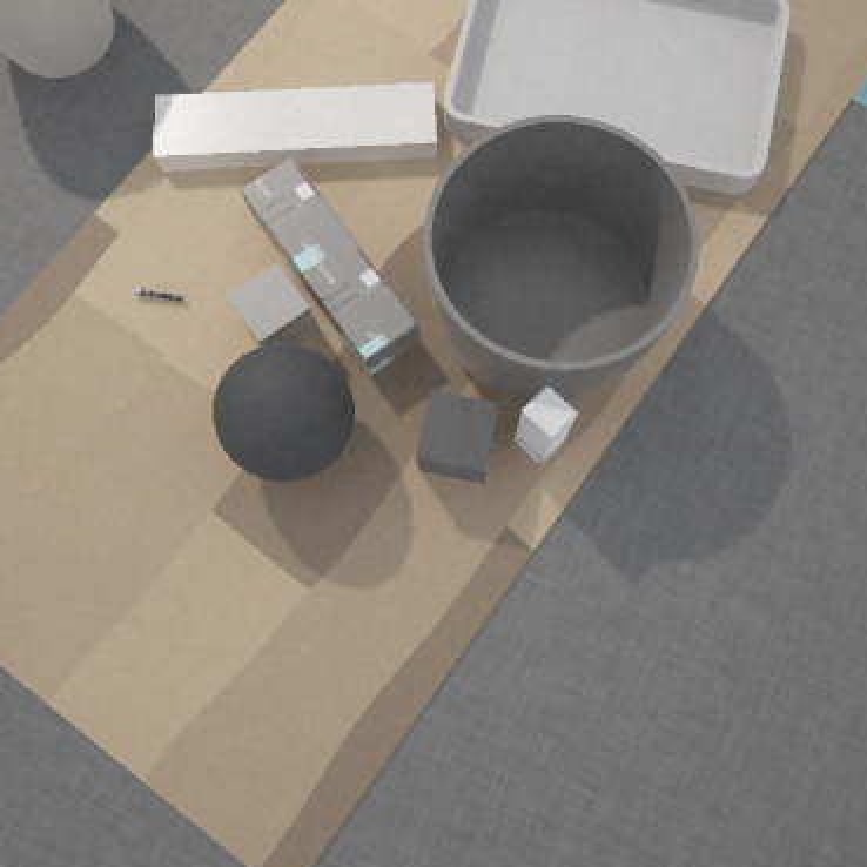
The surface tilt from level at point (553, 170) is 86 deg.
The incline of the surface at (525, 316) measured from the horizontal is 0 deg.
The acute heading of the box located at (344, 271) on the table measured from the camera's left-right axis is 55 deg.
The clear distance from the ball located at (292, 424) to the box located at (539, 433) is 0.07 meters.
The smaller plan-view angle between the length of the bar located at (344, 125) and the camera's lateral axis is 3 deg.
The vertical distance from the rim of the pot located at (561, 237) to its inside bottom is 0.06 meters.
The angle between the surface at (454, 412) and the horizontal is 0 deg.
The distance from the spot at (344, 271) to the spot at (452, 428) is 0.09 meters.
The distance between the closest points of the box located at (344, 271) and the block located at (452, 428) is 0.03 meters.
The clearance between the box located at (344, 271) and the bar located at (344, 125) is 0.01 meters.
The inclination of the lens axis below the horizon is 76 deg.
